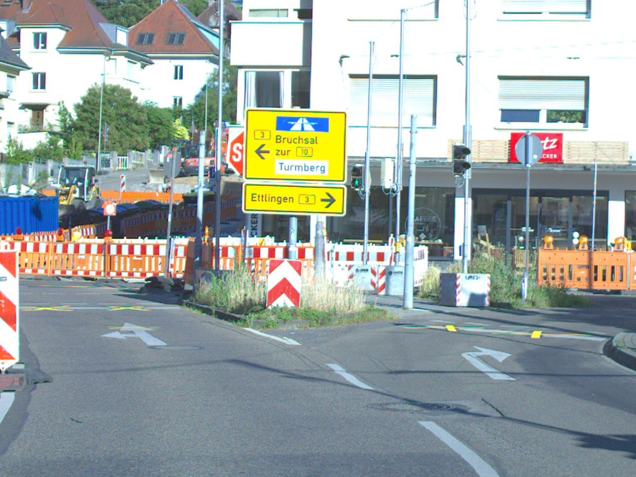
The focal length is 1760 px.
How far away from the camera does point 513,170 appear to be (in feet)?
157

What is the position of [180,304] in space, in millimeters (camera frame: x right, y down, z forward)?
(-2537, 1201, 32529)

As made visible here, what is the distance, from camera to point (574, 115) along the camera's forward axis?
160 feet

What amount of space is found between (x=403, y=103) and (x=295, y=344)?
2784cm

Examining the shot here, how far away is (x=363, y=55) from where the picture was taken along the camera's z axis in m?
49.5

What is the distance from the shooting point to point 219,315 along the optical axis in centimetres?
2951

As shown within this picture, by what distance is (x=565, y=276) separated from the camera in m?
42.2

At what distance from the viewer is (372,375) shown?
1872 centimetres

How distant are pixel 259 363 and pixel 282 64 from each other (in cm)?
3175

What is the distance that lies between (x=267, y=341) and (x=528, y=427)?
9684 millimetres

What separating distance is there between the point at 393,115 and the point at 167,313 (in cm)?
2113

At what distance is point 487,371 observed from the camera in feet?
63.1

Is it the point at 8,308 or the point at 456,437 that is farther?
the point at 8,308

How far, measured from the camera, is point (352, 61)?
163 ft

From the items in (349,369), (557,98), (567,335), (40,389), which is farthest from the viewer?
(557,98)

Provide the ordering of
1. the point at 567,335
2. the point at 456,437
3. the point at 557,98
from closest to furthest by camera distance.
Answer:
1. the point at 456,437
2. the point at 567,335
3. the point at 557,98

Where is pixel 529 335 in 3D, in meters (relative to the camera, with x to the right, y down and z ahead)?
(3.07, 1.40, 25.52)

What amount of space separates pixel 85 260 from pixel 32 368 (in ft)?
93.6

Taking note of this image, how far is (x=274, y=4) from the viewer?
51113 millimetres

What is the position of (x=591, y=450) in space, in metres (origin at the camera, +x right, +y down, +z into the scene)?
(1.89, 1.45, 12.13)

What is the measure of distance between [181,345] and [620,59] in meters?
28.4

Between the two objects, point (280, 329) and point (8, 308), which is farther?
point (280, 329)

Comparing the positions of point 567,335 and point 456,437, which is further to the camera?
point 567,335
